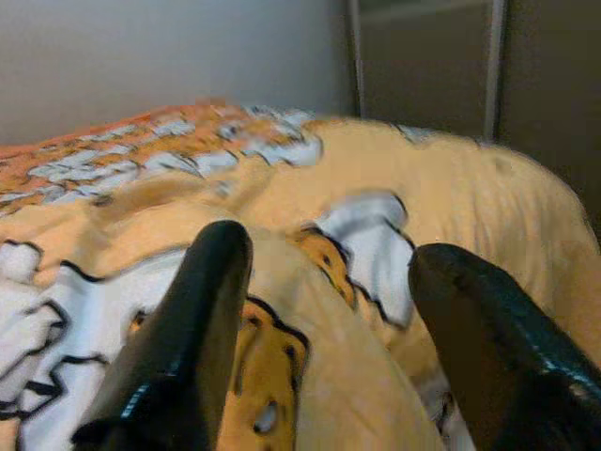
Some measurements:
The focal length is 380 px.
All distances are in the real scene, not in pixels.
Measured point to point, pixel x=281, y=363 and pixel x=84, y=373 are 5.6 in apart.
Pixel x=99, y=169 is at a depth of 32.2 in.
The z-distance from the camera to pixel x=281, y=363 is 10.1 in.
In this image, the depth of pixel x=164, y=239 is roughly 13.1 in.
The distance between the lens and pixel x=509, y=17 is 40.1 in.
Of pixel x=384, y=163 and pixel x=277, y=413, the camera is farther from pixel x=384, y=163.
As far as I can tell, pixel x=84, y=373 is 10.7 in from the camera.
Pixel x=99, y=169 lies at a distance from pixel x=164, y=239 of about 23.4 in.
